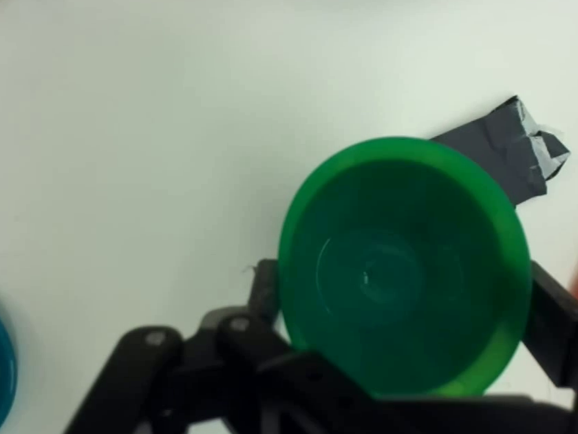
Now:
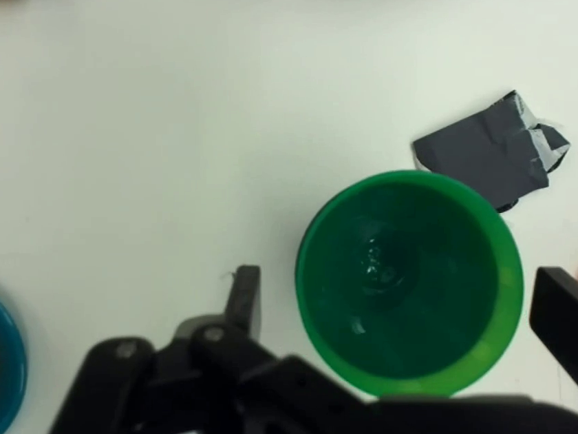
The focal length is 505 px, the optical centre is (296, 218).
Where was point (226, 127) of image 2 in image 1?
[222, 127]
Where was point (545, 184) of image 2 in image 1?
[543, 191]
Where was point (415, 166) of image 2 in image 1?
hidden
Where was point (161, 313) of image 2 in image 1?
[154, 316]
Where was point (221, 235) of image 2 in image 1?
[215, 237]
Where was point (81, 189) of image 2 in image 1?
[71, 188]
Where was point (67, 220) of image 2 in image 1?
[57, 219]
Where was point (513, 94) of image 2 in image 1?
[515, 100]
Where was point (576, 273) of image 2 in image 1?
[568, 283]
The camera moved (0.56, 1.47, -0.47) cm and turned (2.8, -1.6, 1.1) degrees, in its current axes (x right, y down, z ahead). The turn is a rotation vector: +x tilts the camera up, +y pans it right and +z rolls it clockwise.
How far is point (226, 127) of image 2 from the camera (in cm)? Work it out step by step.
Same point in image 1: (222, 127)
Lens distortion: small
Corrected for the turn = (222, 127) rotated by (-2.8, 1.6, -1.1) degrees = (235, 154)
Shift in y = 154 - 127 = 27 px
Pixels from centre = 154 - 218 = -64 px
Depth = (focal length · move down - pixels from centre · move ahead) / shift = (505 · 1.47 - (-64) · (-0.47)) / 27 = (742.35 - 30.08) / 27 = 712.27 / 27 = 26.4 cm
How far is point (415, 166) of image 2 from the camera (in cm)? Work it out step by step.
Same point in image 1: hidden, so can't triangulate
Estimated depth ≈ 26.8 cm
